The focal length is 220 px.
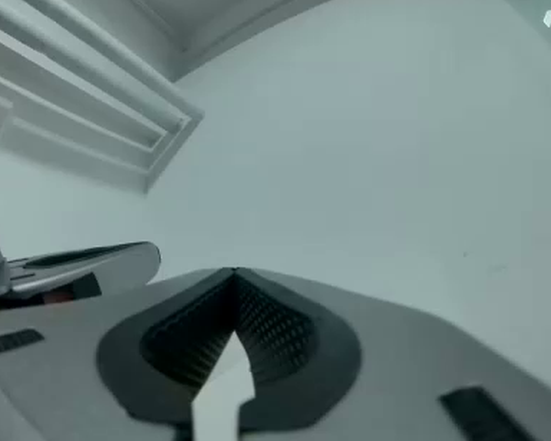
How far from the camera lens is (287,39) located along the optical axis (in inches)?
36.26

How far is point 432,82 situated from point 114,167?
5.483 feet

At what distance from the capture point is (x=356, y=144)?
2.524 ft

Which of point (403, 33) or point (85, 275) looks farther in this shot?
point (403, 33)

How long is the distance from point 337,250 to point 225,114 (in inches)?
33.55

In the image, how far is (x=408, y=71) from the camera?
692mm

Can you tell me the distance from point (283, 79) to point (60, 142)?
4.136ft

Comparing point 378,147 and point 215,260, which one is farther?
point 215,260

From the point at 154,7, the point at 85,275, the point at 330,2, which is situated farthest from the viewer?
the point at 154,7

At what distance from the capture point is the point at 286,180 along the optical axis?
86.7cm

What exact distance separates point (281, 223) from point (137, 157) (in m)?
1.06

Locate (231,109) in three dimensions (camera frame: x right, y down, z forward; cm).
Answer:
(-22.0, -57.5, 101.6)

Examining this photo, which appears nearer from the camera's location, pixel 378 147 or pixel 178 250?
pixel 378 147

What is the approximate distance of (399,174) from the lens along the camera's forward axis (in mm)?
706

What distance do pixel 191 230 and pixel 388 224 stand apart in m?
0.84

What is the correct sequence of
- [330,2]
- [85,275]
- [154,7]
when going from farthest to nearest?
[154,7]
[330,2]
[85,275]

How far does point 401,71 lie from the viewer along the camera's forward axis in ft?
2.31

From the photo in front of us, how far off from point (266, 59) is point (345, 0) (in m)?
0.58

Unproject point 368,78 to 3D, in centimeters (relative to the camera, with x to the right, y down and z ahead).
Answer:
(41.1, -56.0, 75.7)

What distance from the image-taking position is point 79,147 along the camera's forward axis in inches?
33.77

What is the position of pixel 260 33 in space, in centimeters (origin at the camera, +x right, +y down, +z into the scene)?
(-5.0, -111.6, 100.1)

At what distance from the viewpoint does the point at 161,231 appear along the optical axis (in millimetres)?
1110

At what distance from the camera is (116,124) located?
103.5cm
